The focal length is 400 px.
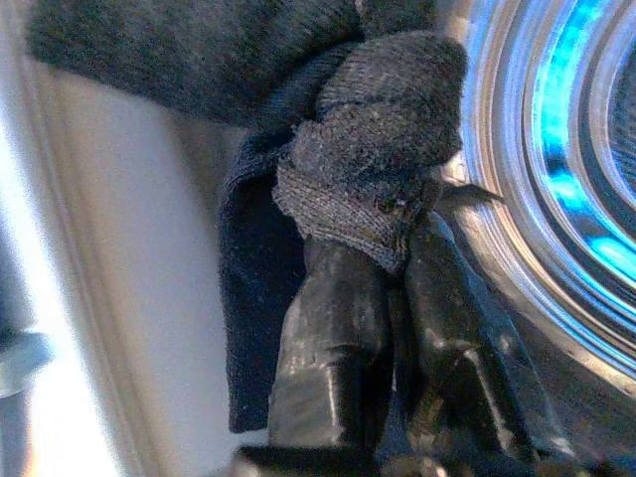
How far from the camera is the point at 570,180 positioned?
0.49 m

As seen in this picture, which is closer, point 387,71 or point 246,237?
point 387,71

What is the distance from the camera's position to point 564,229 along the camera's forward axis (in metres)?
0.48

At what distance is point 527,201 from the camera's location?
0.49 metres

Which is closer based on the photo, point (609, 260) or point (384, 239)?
point (384, 239)

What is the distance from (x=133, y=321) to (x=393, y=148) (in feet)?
0.52

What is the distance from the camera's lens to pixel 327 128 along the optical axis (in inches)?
2.63

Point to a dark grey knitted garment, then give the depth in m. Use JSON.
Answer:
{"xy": [348, 168], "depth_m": 0.066}

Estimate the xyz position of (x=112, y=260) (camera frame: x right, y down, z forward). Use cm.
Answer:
(-9.0, 1.2, 17.5)

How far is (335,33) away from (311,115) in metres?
0.01

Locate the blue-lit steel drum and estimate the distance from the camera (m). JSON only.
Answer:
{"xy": [556, 148], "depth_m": 0.489}

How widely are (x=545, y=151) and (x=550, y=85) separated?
0.08 meters

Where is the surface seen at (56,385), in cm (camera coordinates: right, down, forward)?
(-10.7, 6.2, 16.2)

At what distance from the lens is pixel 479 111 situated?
0.49 metres

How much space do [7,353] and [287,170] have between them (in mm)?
150

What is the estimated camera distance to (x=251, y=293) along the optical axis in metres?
0.11

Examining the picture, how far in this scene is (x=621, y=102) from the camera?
464 mm

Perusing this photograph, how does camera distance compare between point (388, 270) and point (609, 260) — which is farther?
point (609, 260)

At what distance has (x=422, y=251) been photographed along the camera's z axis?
67 millimetres
